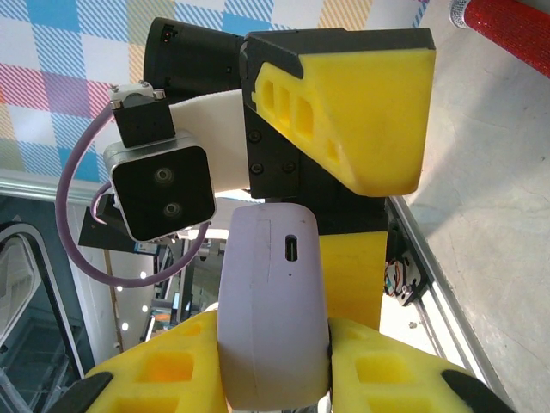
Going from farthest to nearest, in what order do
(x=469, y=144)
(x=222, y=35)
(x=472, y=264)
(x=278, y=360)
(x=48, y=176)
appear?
(x=48, y=176), (x=469, y=144), (x=472, y=264), (x=222, y=35), (x=278, y=360)

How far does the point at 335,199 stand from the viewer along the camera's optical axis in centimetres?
16.7

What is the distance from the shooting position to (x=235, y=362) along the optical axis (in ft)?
0.233

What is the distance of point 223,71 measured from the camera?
0.695ft

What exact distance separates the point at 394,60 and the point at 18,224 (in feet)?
9.090

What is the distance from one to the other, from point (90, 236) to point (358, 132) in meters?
1.016

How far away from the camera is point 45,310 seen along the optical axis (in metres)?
3.226

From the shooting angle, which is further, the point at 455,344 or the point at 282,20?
the point at 282,20

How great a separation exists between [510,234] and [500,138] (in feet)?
0.348

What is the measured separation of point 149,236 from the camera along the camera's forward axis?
15.5cm

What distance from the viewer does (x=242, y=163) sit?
0.566ft

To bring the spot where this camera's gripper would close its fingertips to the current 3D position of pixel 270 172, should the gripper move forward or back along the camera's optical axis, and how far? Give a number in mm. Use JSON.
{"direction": "forward", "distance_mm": 69}

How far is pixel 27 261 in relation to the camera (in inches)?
95.61

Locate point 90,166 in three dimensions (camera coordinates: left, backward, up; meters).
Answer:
(0.442, -0.823, 0.101)

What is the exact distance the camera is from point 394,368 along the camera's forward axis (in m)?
0.065

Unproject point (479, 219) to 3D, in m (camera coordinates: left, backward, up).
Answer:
(-0.234, -0.378, -0.014)

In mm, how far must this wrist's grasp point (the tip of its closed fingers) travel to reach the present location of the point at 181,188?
85

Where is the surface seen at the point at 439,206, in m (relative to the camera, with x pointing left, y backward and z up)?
(-0.227, -0.452, 0.002)

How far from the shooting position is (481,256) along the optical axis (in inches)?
14.39

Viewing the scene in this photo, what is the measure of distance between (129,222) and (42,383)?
4793 mm

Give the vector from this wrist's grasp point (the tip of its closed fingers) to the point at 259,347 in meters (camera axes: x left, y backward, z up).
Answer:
(0.004, 0.020, 0.005)

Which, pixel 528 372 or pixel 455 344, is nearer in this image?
pixel 528 372

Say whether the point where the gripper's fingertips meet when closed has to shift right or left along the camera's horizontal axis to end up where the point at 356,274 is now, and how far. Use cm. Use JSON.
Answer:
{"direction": "right", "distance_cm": 3.5}

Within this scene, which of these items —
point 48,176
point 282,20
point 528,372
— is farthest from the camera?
point 48,176

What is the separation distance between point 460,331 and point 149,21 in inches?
27.58

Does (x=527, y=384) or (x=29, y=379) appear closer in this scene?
(x=527, y=384)

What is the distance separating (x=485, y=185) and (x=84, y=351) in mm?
4656
